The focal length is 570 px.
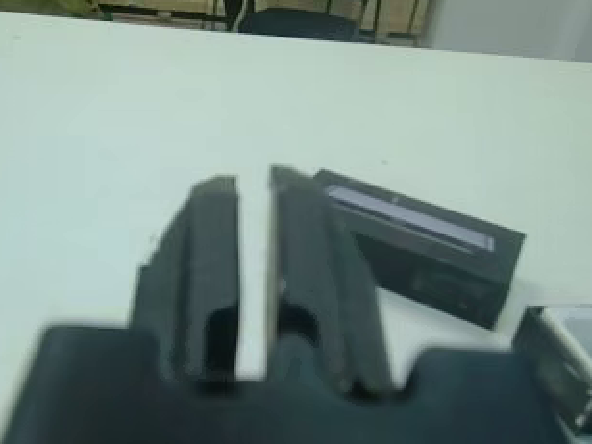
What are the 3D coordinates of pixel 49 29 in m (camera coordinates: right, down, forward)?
(-0.267, -0.209, 0.599)

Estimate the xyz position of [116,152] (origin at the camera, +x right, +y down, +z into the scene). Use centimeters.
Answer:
(-12.1, -4.7, 37.4)

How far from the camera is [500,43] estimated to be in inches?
112.90

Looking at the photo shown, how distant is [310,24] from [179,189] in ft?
7.61

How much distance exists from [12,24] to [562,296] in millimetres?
592

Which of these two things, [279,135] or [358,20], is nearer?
[279,135]

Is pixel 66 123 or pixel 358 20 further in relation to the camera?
pixel 358 20

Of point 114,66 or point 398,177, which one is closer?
point 398,177

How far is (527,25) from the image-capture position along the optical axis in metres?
2.80

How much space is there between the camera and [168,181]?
350 mm

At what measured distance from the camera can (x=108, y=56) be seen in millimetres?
548

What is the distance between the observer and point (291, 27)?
245.8cm

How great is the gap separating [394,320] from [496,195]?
172 mm

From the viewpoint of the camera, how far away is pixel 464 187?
0.40 meters

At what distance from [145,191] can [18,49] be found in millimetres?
306

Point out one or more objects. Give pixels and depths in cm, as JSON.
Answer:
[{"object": "lid", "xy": [419, 245], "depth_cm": 26.6}]

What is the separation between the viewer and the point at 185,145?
1.309 feet

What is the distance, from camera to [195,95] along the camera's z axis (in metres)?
0.49
